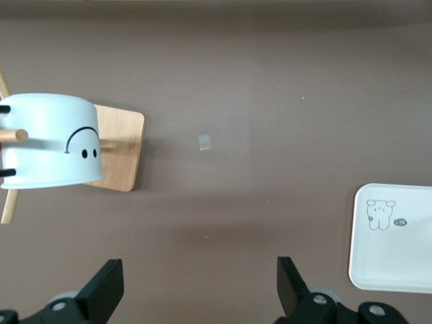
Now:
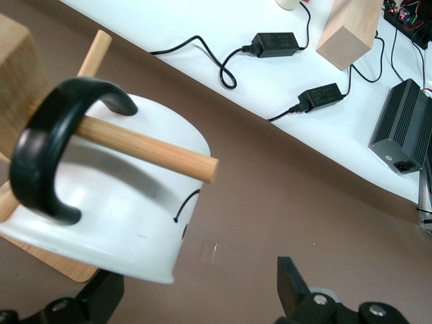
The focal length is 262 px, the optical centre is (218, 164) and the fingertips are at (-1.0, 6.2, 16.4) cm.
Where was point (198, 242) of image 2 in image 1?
[192, 136]
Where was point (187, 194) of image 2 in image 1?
[69, 135]
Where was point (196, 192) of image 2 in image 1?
[78, 130]
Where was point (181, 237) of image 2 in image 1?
[83, 157]
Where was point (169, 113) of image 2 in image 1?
[30, 98]
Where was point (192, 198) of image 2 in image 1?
[76, 135]
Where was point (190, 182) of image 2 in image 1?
[69, 128]
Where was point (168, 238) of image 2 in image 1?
[67, 162]
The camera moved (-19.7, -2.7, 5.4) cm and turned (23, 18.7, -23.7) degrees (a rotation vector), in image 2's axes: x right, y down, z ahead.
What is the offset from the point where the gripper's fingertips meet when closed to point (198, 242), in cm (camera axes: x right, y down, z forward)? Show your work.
Same point in image 1: (192, 136)
Lens distortion: small
Without the rotation = (192, 136) rotated by (-23, -18.7, 23.7) degrees = (91, 215)
Parallax in x = 91 − 198 = -107 px
Pixels from centre = 91 − 218 = -127 px
Depth = (focal length × move right − pixels from centre × move ahead) / parallax = (262 × (-19.7) − (-127) × 5.4) / (-107) = (-5161.4 − (-685.8)) / (-107) = -4475.6 / (-107) = 41.8 cm
Right of the camera = (x − centre x) × depth / focal length = (198 − 218) × 41.8 / 262 = -3.2 cm
Down from the camera = (y − centre y) × depth / focal length = (242 − 164) × 41.8 / 262 = 12.4 cm
From the fingertips = (right, down, depth) − fingertips = (-3.2, 12.4, 41.8) − (-1.0, 6.2, 16.4) = (-2.2, 6.2, 25.4) cm
Between the fingers? no
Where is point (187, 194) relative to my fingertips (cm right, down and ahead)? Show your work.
Same point in image 1: (69, 135)
Lens distortion: small
Without the rotation = (69, 135) rotated by (-23, -18.7, 23.7) degrees = (-60, 151)
Parallax in x = -60 − 187 = -247 px
Pixels from centre = -60 − 218 = -278 px
Depth = (focal length × move right − pixels from centre × move ahead) / parallax = (262 × (-19.7) − (-278) × 5.4) / (-247) = (-5161.4 − (-1501.2)) / (-247) = -3660.2 / (-247) = 14.8 cm
Right of the camera = (x − centre x) × depth / focal length = (187 − 218) × 14.8 / 262 = -1.8 cm
Down from the camera = (y − centre y) × depth / focal length = (194 − 164) × 14.8 / 262 = 1.7 cm
From the fingertips = (right, down, depth) − fingertips = (-1.8, 1.7, 14.8) − (-1.0, 6.2, 16.4) = (-0.8, -4.5, -1.6) cm
Between the fingers? no
